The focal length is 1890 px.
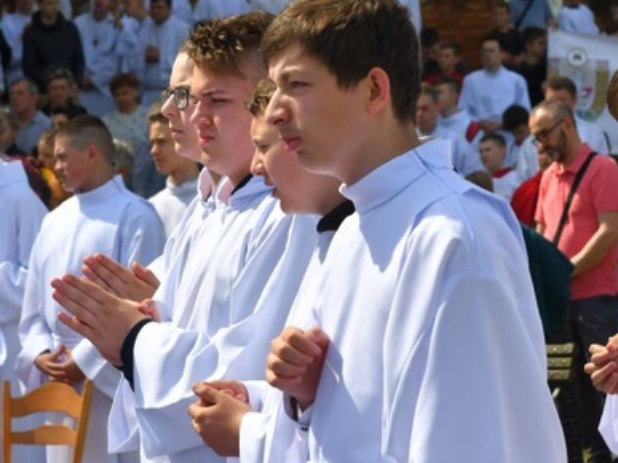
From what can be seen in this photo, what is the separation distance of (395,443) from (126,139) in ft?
45.6

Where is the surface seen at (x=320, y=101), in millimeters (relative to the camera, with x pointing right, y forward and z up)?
(24, 4131, 285)

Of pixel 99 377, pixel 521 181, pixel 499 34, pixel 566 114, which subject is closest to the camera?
pixel 99 377

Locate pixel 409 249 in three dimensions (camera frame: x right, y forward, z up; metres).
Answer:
(0.21, 3.95, -0.04)

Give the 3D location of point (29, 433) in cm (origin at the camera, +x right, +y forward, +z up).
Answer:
(-132, 897, -95)

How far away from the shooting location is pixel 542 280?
1032 centimetres

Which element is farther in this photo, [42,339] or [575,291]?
[575,291]

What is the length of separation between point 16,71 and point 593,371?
44.6 ft

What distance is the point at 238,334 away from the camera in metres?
5.34

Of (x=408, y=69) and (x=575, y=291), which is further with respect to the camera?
(x=575, y=291)

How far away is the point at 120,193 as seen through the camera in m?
9.73

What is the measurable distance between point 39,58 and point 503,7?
236 inches

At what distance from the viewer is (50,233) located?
983 centimetres

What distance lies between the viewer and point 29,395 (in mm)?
9011

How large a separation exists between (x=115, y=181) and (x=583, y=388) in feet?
13.3

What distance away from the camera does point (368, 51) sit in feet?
13.6

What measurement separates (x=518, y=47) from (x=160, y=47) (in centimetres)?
435

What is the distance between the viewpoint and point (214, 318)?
18.3ft

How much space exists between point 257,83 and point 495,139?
11.0 meters

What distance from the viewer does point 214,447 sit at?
4715 millimetres

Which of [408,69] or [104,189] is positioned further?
[104,189]

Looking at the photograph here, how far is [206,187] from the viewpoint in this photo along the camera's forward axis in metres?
6.31

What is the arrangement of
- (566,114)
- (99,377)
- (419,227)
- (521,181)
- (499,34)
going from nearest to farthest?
(419,227)
(99,377)
(566,114)
(521,181)
(499,34)
